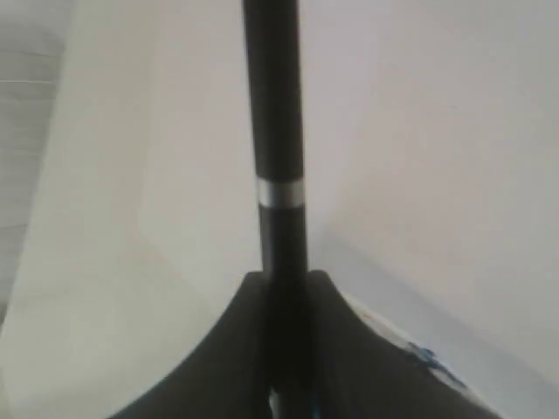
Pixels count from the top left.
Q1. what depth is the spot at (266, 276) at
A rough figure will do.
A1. The camera is separated from the spot at (266, 276) by 10 centimeters.

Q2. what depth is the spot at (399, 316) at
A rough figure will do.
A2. The camera is separated from the spot at (399, 316) by 22 centimeters.

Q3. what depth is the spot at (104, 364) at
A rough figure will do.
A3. The camera is separated from the spot at (104, 364) by 51 centimeters.

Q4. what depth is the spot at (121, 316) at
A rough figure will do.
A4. The camera is separated from the spot at (121, 316) by 46 centimeters.

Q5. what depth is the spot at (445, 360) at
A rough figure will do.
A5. The camera is separated from the spot at (445, 360) by 21 centimeters.

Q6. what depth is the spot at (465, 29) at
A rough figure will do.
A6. The camera is separated from the spot at (465, 29) by 18 centimeters.

